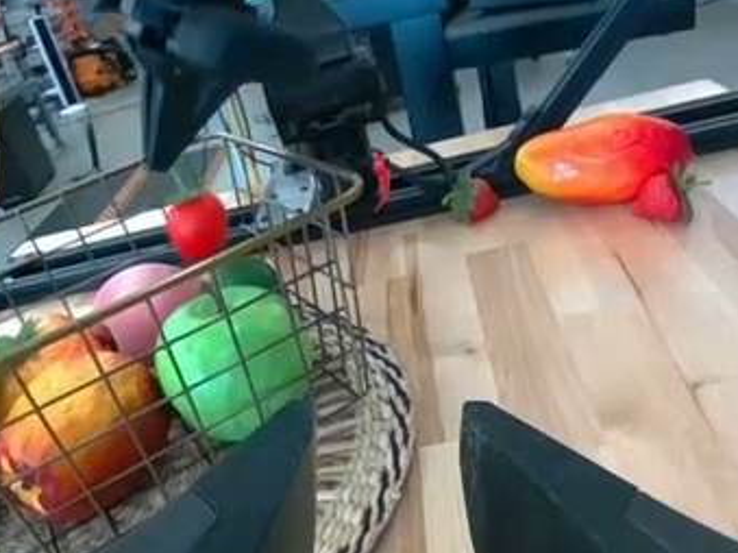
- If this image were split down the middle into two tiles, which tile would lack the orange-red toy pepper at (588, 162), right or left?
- left
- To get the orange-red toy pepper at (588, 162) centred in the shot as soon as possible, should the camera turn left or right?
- right
